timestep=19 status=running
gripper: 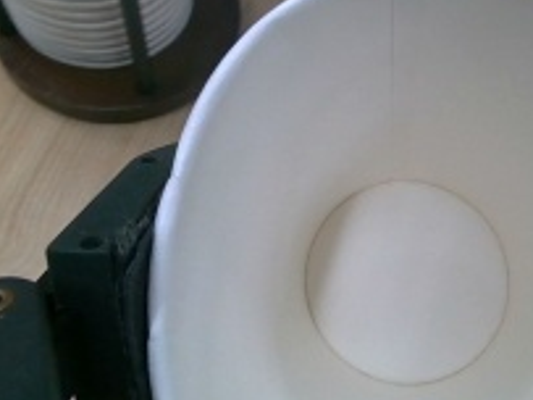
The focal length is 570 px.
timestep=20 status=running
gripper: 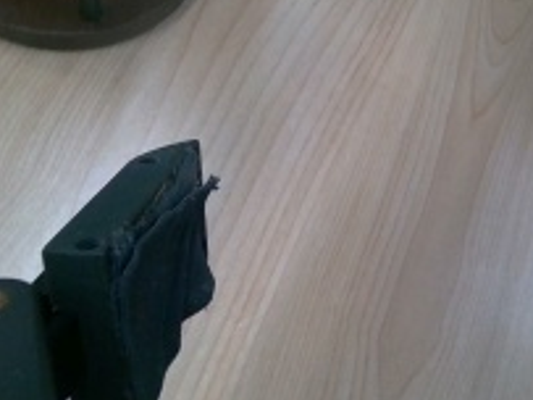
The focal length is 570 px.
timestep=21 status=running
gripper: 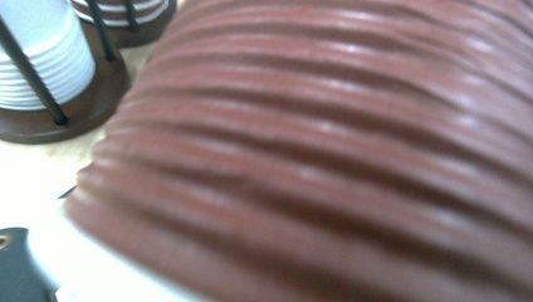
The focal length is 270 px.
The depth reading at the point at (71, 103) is 19 cm.
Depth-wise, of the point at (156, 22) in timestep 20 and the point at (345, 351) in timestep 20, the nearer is the point at (345, 351) in timestep 20.
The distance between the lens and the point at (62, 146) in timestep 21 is 19 cm.
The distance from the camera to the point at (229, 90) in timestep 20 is 23 cm.
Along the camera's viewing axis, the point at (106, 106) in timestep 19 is 24 cm out.
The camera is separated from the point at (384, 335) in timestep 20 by 21 cm.
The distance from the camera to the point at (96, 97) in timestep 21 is 20 cm.
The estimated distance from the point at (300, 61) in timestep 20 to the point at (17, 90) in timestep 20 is 11 cm.
